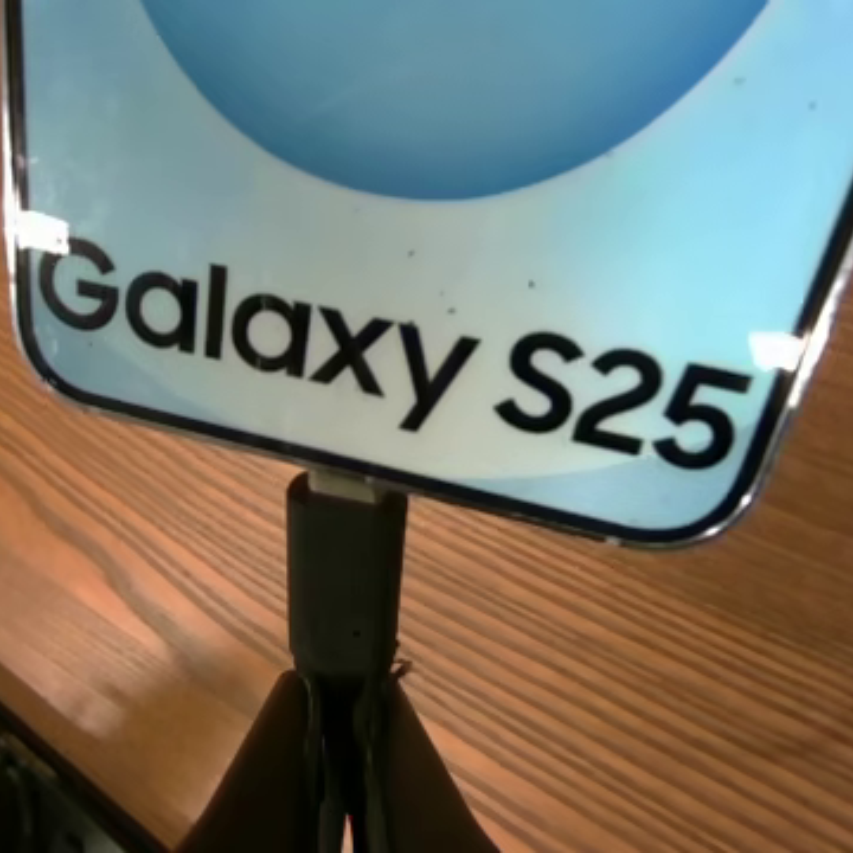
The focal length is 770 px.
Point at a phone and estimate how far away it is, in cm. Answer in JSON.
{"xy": [434, 240], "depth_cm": 6.3}
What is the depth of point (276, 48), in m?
0.062
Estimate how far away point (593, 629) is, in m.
0.314
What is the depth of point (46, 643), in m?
0.456
